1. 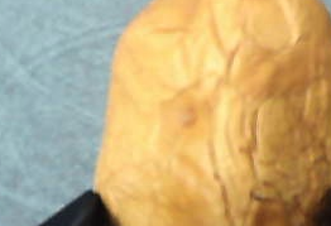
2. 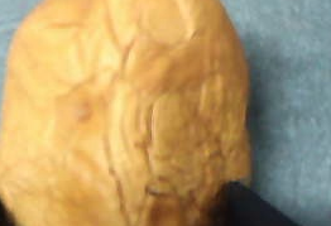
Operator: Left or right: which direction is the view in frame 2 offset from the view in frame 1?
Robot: Right.
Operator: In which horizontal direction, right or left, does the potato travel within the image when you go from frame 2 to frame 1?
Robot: Right.
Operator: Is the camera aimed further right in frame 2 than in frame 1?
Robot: Yes.
